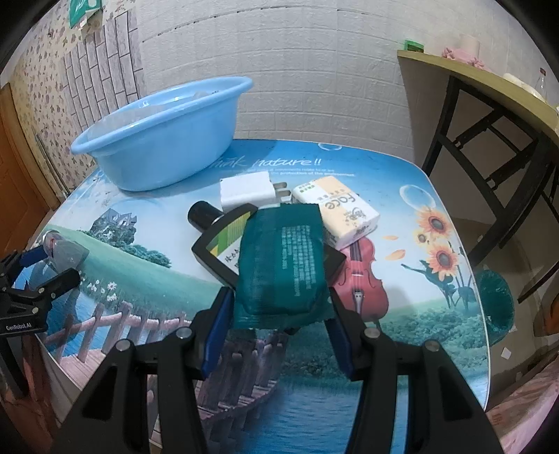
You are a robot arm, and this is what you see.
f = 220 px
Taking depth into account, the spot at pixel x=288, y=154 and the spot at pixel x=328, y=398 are 10.3 inches apart.
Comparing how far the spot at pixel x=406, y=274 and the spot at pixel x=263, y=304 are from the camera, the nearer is the spot at pixel x=263, y=304.
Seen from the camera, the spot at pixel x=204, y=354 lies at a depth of 2.6 inches.
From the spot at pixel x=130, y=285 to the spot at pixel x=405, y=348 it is 7.2 inches.
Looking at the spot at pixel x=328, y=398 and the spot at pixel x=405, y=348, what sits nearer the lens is the spot at pixel x=405, y=348.
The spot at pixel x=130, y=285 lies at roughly 5.5 inches from the camera.
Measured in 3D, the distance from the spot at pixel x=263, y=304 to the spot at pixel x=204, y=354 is 1.6 inches.
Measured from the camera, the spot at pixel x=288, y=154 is 10.4 inches away.
